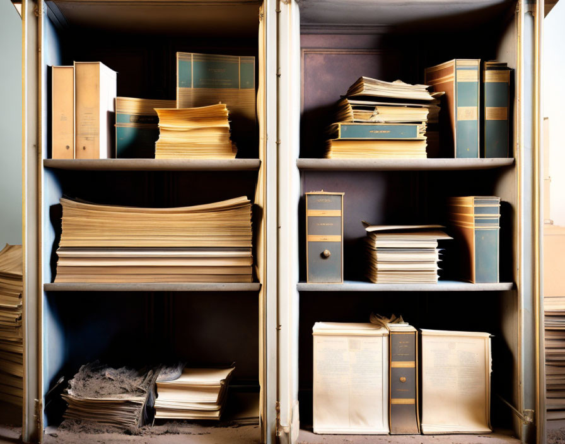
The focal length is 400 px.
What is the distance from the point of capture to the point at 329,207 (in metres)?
1.43

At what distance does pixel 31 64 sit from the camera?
4.46 feet

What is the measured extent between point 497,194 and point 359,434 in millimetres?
1014

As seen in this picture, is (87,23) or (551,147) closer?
(87,23)

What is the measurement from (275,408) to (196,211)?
718mm

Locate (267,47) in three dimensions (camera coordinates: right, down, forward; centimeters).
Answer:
(-5, -57, 131)

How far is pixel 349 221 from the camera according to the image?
1.76m

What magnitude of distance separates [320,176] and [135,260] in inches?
32.5

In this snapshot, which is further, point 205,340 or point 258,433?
point 205,340

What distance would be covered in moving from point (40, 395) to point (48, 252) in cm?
48

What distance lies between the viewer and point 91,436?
1403 millimetres

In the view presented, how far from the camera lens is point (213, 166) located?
4.54ft

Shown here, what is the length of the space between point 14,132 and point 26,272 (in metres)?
0.88

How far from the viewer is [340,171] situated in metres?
1.75

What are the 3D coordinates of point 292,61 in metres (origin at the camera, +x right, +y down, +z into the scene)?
(0.03, -0.53, 1.34)

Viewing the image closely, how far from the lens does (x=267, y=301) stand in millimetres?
1329

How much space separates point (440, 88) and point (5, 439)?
200cm

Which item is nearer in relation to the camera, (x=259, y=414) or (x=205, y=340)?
(x=259, y=414)

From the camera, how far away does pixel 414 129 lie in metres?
1.45

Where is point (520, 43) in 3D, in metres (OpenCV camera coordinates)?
(0.81, -0.61, 1.37)

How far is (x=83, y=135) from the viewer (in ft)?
4.61
